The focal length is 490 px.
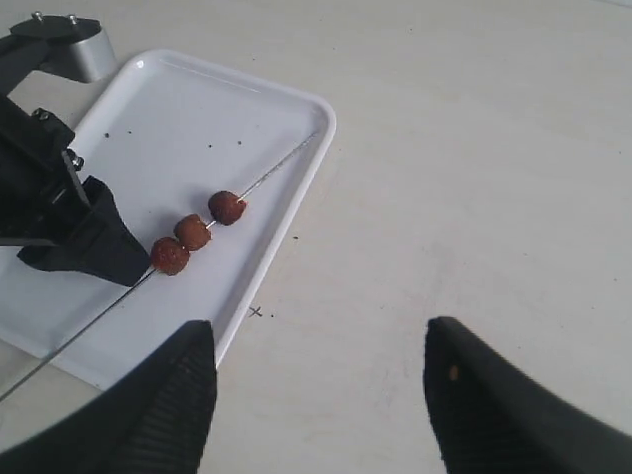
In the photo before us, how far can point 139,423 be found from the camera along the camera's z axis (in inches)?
2.97

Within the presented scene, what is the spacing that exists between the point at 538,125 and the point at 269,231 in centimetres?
22.9

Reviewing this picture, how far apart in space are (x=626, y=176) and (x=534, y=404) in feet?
1.168

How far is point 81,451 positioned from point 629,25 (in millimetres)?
525

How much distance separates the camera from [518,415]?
77mm

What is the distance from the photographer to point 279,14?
0.461 metres

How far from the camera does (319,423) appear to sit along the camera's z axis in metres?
0.307

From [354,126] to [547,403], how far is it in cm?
34.1

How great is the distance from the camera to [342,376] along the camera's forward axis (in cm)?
31.8

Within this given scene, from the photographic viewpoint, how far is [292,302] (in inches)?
13.40

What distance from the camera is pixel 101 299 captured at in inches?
13.62

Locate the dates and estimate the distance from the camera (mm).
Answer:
(193, 232), 340 mm

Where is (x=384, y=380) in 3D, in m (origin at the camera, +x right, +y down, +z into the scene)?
(0.043, 0.090, 0.316)

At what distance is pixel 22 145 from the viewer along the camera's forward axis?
0.223 metres

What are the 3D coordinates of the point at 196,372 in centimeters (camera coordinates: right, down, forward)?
(-2.5, 2.8, 10.3)

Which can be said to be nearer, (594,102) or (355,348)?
(355,348)

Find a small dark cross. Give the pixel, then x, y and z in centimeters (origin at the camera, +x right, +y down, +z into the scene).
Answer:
(257, 311), at (-4.0, 5.1, 33.9)

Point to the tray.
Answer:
(167, 102)

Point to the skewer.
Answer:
(264, 178)

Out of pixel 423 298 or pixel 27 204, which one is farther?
pixel 423 298

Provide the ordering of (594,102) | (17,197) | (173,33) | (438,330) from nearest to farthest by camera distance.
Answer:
(438,330), (17,197), (594,102), (173,33)
